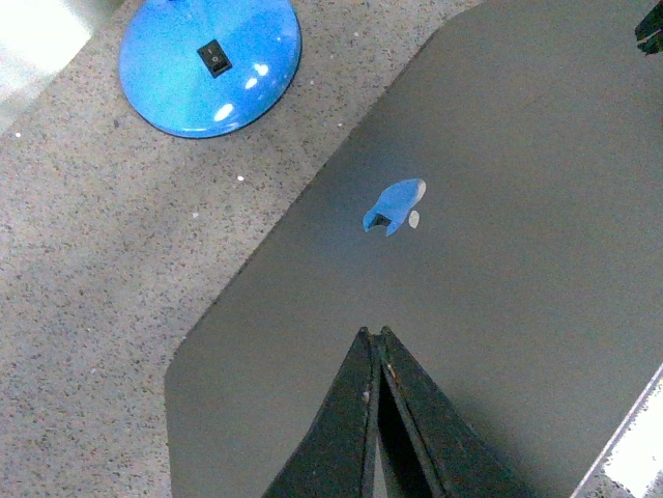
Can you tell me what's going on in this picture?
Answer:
A dark gripper points down over a flat grey laptop-like object on a stone-look surface, with a shiny round blue object nearby.
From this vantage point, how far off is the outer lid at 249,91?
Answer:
About 285 millimeters.
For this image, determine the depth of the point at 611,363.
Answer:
About 100 millimeters.
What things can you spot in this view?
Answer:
I can see a grey laptop-like object with a shiny emblem, a glossy round blue object, a speckled surface, a dark gripper and a bit of something dark green at the edge.
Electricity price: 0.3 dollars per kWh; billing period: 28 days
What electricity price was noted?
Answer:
The noted electricity price is 0.3 dollars per kWh.
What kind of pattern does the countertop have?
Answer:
It has a speckled, stone-like pattern with light and dark flecks.
